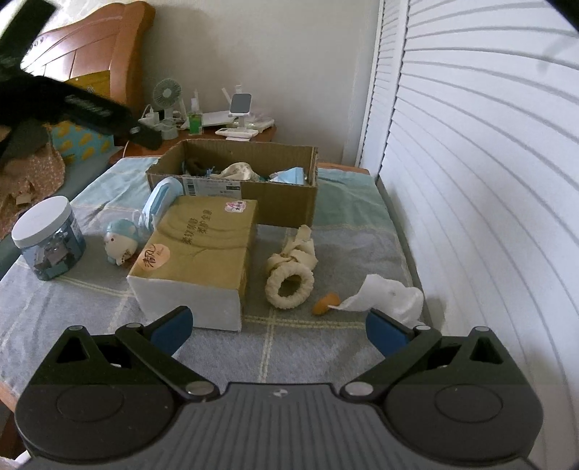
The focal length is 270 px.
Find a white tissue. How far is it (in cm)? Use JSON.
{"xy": [401, 302], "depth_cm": 22.6}
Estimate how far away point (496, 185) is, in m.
0.163
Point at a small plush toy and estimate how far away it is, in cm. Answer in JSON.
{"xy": [121, 237], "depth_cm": 27.0}
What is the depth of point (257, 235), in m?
0.333
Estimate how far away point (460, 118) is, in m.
0.214
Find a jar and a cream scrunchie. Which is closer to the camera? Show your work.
Jar: at (51, 234), depth ≈ 23.4 cm
Cream scrunchie: at (296, 260), depth ≈ 26.6 cm
Compare the depths: 23.4 < 26.6
Closer: jar
